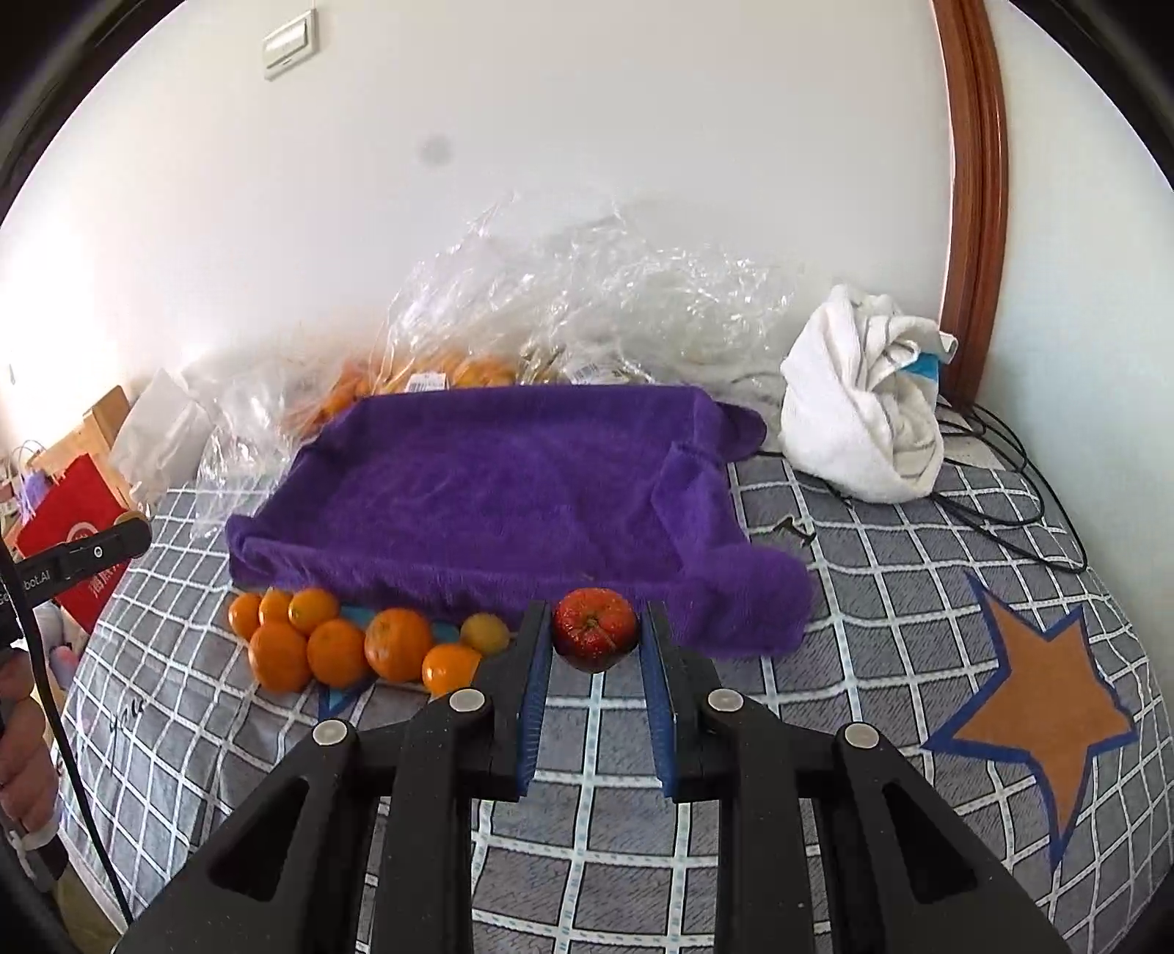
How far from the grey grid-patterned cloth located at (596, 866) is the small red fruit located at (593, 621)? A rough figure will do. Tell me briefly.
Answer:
Estimated: 5 in.
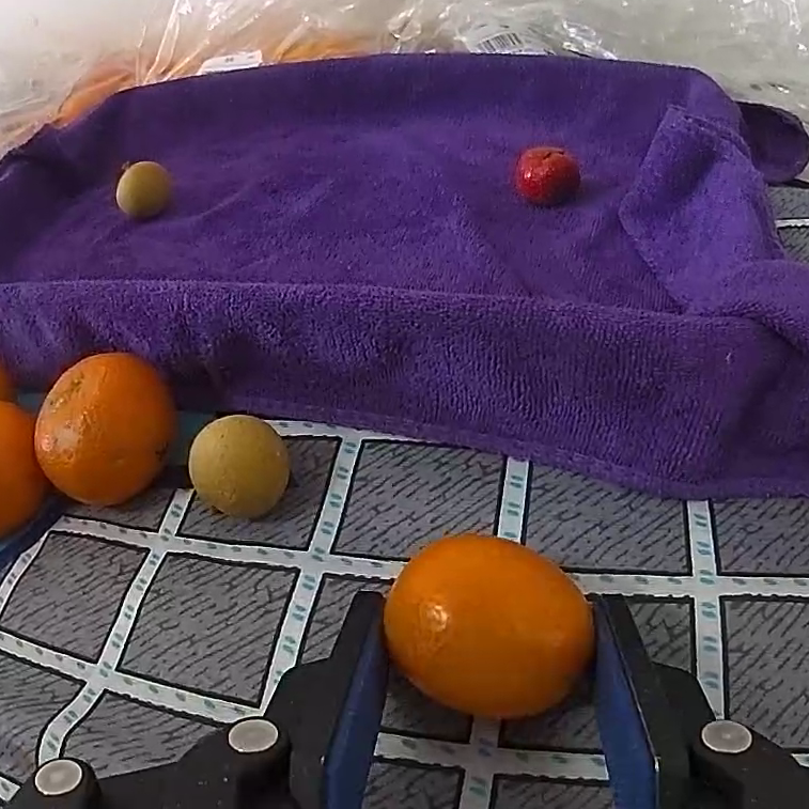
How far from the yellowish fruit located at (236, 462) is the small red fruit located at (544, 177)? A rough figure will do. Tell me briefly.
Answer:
Estimated: 6 in.
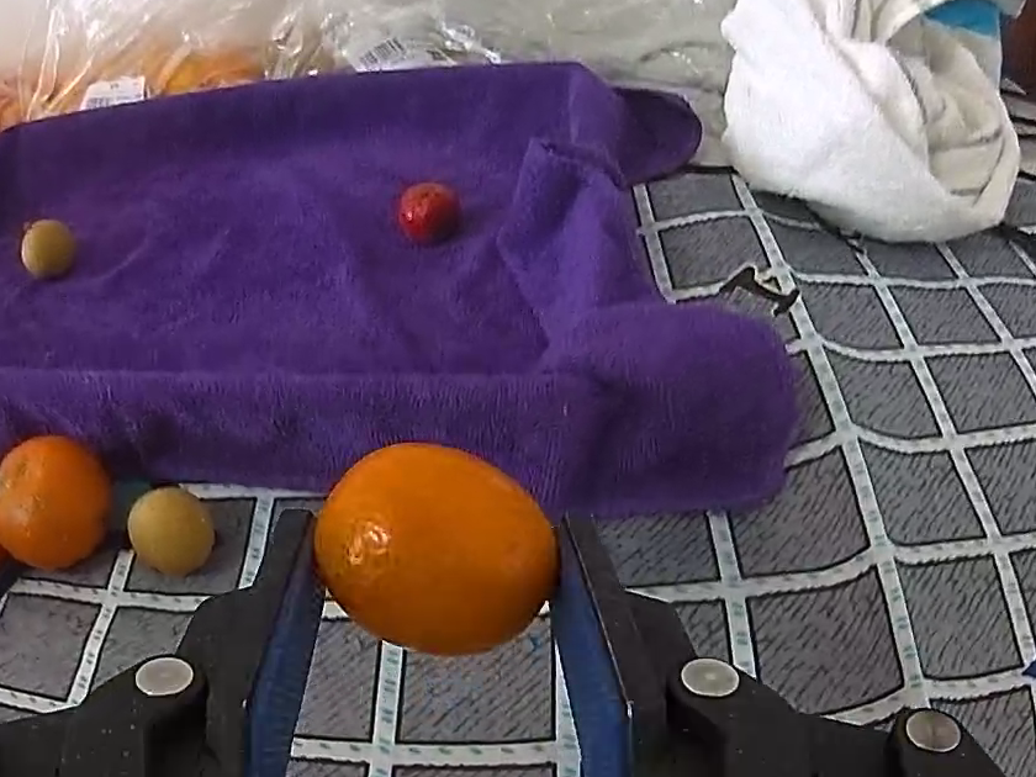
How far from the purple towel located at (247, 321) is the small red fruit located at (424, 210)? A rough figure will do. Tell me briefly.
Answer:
Estimated: 3 in.
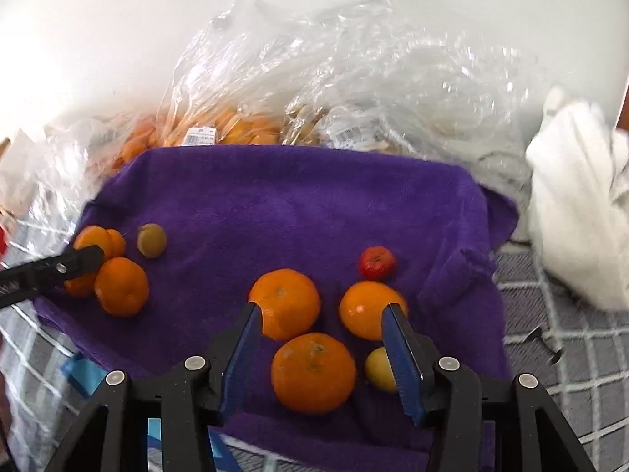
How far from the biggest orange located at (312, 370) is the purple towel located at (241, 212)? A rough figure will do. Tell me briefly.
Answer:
Estimated: 6 in.
